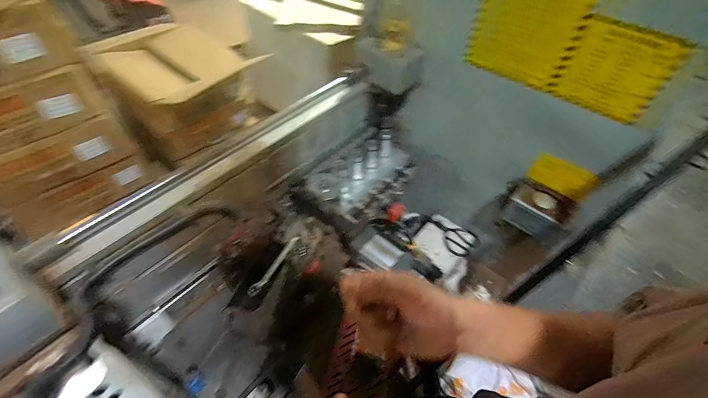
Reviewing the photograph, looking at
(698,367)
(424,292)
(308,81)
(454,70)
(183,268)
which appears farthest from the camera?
(308,81)

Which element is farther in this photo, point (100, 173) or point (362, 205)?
point (100, 173)

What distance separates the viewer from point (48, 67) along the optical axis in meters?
0.966

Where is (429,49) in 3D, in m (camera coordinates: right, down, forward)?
(0.200, -0.396, 0.871)

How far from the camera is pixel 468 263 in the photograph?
114.5 cm

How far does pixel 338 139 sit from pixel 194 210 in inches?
18.03

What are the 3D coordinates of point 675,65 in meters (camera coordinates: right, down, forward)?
(0.500, -0.207, 0.511)

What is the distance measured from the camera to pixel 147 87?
1273 mm

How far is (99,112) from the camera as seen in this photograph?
3.795 ft

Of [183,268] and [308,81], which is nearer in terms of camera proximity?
[183,268]

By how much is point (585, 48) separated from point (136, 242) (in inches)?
35.73

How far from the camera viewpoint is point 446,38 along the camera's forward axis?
32.10 inches

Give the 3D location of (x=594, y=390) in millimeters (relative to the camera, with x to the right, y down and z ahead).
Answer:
(221, 176, 301)

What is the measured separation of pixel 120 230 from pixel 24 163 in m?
0.752

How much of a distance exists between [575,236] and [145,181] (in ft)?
4.792

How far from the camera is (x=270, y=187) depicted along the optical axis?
31.49 inches

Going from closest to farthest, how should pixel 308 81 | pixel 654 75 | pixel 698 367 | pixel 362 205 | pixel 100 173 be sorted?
1. pixel 698 367
2. pixel 654 75
3. pixel 362 205
4. pixel 100 173
5. pixel 308 81

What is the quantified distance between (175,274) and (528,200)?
85.7cm

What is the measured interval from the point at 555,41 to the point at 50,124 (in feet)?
4.515

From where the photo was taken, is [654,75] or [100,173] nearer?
[654,75]

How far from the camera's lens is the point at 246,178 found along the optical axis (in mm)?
730

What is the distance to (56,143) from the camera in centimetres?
103.1

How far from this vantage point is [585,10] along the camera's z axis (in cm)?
59.3
